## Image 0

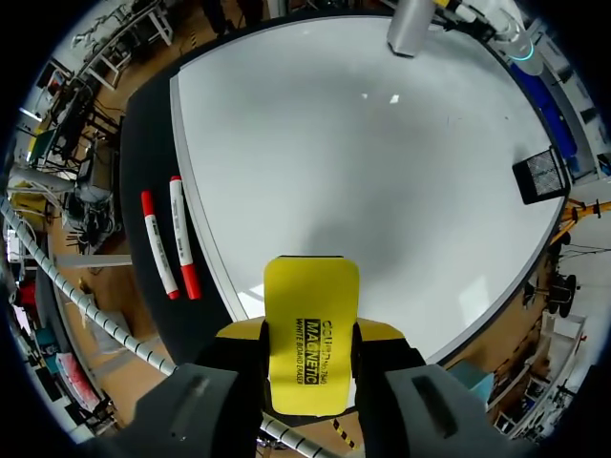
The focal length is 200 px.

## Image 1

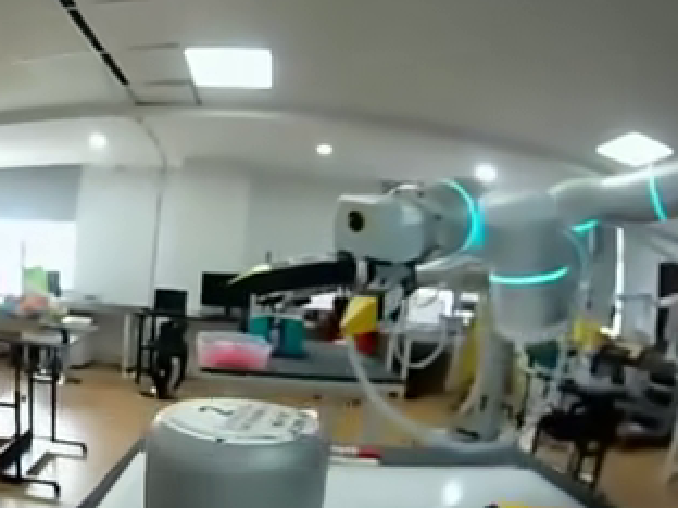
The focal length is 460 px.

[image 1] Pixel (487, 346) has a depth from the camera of 2257 millimetres.
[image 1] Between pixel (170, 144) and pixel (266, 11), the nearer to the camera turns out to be pixel (266, 11).
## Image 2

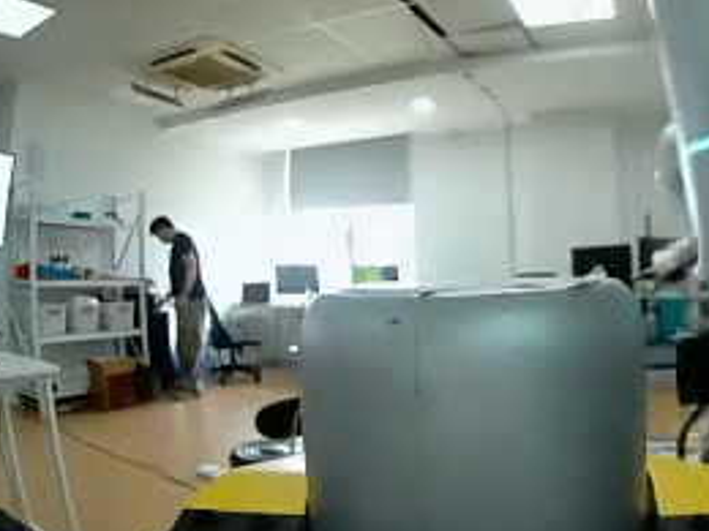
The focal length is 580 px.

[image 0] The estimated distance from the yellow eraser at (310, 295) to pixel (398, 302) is 133 millimetres.
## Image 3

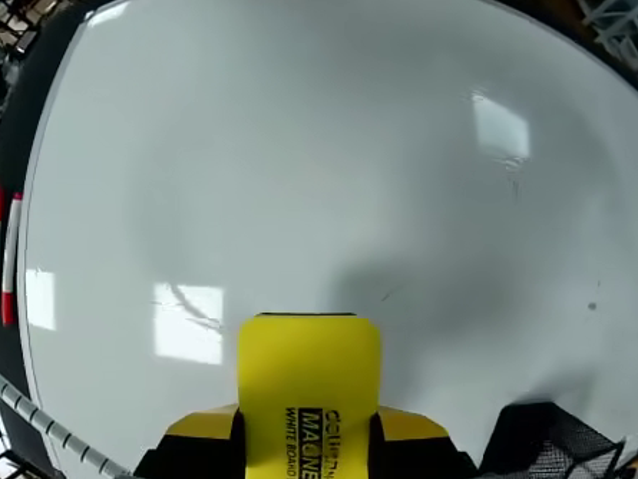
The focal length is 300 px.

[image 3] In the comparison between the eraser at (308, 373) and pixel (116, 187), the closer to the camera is the eraser at (308, 373).
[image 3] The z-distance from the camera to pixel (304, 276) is 193 millimetres.
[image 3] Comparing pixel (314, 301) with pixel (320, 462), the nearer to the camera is pixel (320, 462).
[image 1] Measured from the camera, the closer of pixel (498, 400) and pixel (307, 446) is pixel (307, 446).
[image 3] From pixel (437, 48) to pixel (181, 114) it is 218 millimetres.
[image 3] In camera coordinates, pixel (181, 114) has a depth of 203 millimetres.
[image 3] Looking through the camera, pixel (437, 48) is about 210 millimetres away.
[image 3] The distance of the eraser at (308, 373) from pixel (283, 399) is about 12 millimetres.
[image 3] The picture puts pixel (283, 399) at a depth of 86 millimetres.
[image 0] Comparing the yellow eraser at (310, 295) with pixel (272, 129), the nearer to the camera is the yellow eraser at (310, 295).
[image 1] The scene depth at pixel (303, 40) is 2815 millimetres.
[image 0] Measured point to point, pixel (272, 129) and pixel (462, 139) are 252 millimetres apart.
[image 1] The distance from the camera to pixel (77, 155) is 4287 millimetres.
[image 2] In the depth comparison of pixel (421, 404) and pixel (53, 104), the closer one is pixel (421, 404).
